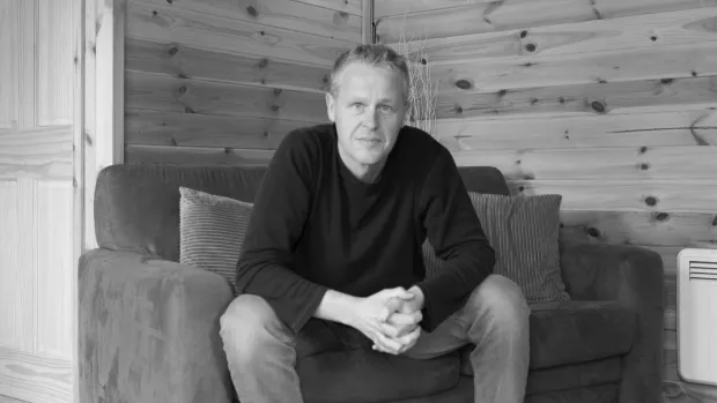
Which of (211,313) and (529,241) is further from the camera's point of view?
(529,241)

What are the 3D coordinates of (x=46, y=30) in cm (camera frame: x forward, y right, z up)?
(324, -110, 60)

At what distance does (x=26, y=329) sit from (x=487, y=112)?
6.59ft

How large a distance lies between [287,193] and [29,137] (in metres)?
1.54

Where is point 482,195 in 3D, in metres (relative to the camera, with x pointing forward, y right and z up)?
(3.16, 0.43, 0.02)

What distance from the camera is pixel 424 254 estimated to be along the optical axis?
9.78 feet

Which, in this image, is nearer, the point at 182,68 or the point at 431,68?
the point at 182,68

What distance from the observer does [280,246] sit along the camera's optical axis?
7.12 feet

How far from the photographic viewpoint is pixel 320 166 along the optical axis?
2.29 metres

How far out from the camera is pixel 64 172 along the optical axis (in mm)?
3146

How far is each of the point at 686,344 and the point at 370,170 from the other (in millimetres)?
1564

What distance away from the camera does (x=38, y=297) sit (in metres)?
3.30

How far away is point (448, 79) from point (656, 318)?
149cm

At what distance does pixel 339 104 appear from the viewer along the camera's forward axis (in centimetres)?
227

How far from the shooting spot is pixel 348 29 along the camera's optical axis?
4.01 m

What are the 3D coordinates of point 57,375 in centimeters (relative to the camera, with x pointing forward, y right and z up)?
(320, -105, -61)

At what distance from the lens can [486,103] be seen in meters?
3.84

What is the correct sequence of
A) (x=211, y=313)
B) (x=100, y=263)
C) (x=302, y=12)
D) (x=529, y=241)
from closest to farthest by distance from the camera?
1. (x=211, y=313)
2. (x=100, y=263)
3. (x=529, y=241)
4. (x=302, y=12)

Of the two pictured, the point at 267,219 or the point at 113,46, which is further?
the point at 113,46

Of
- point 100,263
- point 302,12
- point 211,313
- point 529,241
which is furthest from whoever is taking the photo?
point 302,12

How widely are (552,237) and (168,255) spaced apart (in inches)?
51.0

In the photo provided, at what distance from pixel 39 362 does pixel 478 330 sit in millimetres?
1771

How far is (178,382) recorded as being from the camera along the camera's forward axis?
7.06ft
